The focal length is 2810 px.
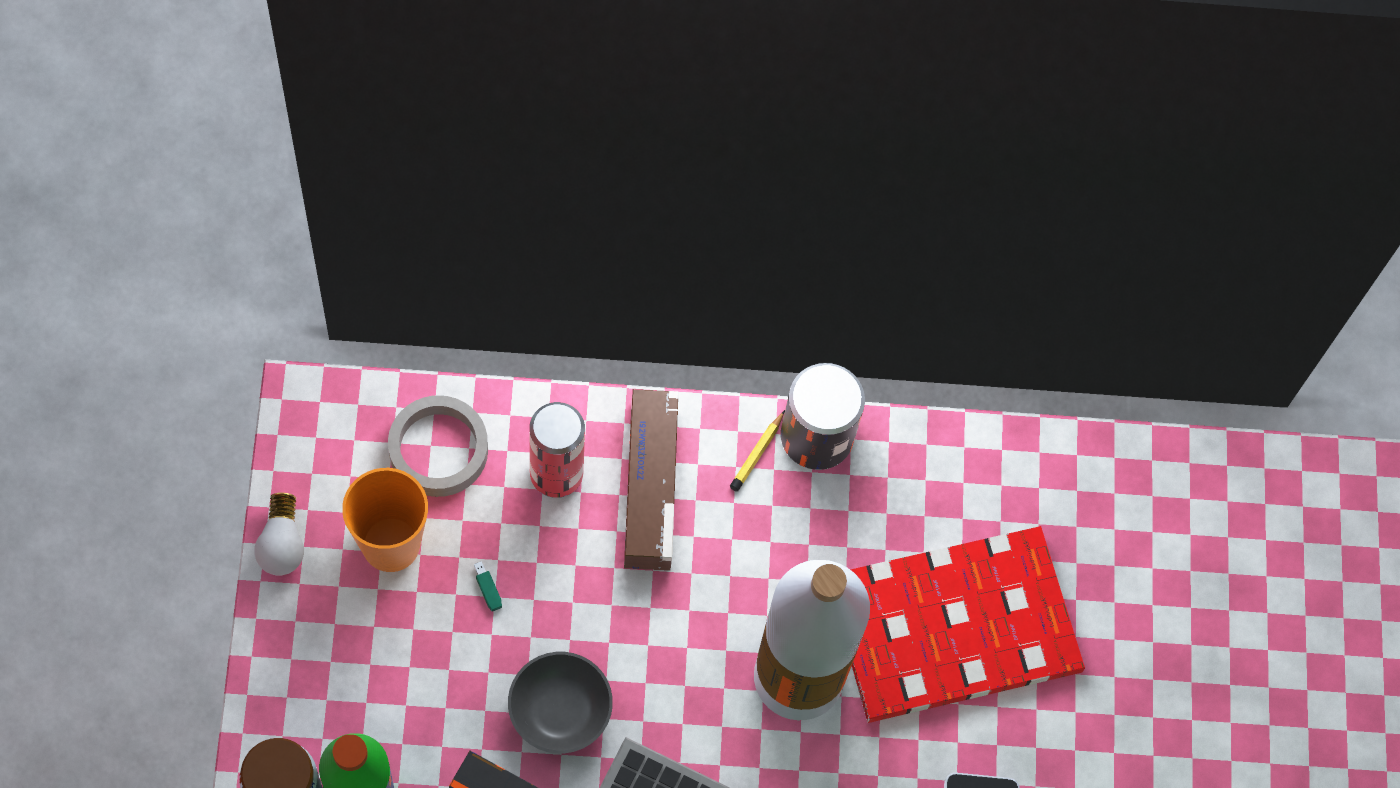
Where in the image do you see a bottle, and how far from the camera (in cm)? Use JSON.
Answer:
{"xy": [810, 639], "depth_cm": 249.0}

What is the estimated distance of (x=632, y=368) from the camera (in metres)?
3.544

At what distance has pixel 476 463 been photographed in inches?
109.01

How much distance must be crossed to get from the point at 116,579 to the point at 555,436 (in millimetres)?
954

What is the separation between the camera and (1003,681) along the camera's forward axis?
8.941 ft

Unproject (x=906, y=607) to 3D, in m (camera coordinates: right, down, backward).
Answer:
(0.202, 0.208, -2.747)

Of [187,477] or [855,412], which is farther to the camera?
[187,477]

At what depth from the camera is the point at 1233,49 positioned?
271.3 cm

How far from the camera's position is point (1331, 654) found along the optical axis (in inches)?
109.04

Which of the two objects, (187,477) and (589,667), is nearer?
(589,667)

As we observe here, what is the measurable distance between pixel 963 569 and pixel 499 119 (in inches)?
26.71

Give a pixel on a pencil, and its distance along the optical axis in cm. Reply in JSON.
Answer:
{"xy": [756, 453], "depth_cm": 280.4}

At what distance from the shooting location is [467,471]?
2.765m

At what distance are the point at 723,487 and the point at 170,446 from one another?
0.956 meters

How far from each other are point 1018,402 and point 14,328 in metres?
1.263

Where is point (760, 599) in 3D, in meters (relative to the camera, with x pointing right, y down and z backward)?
(0.059, 0.201, -2.759)

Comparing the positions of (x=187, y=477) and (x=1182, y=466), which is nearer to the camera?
(x=1182, y=466)

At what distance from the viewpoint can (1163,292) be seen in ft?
10.689

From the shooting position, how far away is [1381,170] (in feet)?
9.633
